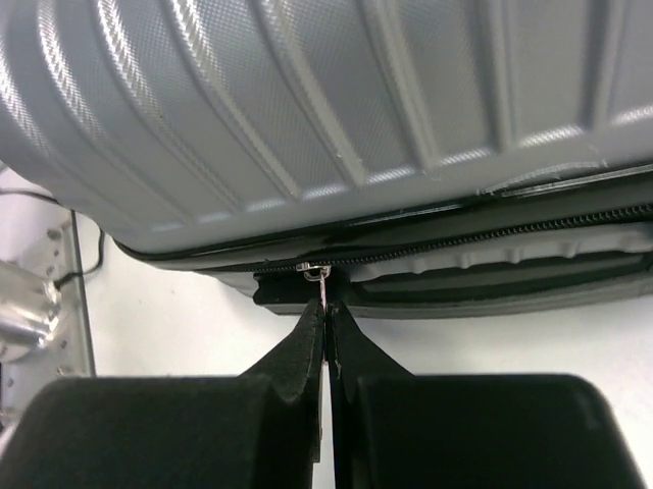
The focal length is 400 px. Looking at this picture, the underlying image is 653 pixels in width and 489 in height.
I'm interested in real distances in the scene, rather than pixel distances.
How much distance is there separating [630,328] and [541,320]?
0.139ft

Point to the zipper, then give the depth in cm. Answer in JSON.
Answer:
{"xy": [492, 234], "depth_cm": 14.3}

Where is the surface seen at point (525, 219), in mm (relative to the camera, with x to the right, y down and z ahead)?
(72, -10, 136)

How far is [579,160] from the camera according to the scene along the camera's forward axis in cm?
11.8

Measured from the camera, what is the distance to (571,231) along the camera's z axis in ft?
0.462

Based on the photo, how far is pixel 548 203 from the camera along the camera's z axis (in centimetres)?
13.0

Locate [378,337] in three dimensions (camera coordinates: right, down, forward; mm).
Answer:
(37, 57, 252)

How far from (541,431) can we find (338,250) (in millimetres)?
128

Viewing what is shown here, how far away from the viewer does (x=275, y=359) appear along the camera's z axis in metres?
0.091

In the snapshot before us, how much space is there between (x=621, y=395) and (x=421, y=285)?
0.382 feet

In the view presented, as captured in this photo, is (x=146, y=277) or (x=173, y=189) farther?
(x=146, y=277)

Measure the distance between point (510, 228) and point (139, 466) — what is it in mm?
140

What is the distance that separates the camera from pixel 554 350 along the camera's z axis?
0.212 m

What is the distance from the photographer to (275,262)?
0.166 m

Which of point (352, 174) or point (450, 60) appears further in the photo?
point (352, 174)

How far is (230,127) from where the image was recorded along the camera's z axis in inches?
4.67

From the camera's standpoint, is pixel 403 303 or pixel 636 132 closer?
pixel 636 132

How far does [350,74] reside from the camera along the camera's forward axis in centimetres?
10.6
